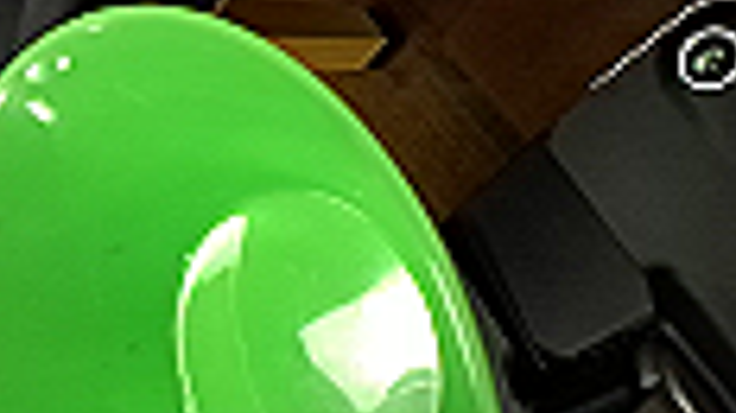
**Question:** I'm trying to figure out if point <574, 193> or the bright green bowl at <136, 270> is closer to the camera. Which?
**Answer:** Of point <574, 193> and the bright green bowl at <136, 270>, the lower depth value goes to the bright green bowl at <136, 270>.

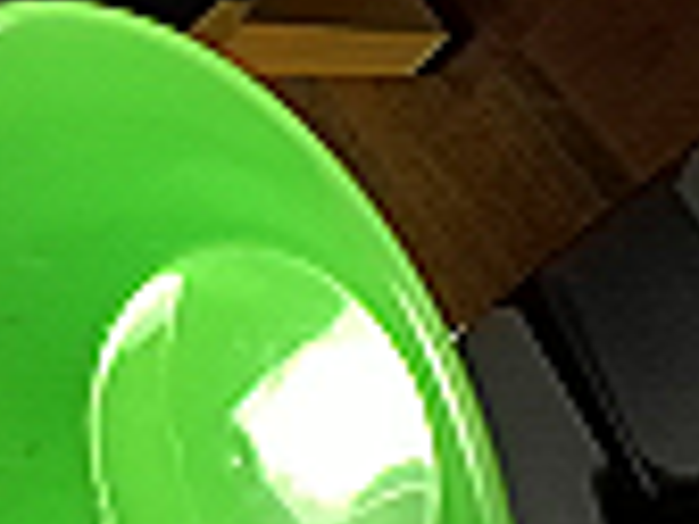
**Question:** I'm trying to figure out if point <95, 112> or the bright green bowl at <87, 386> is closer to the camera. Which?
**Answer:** Of point <95, 112> and the bright green bowl at <87, 386>, the lower depth value goes to point <95, 112>.

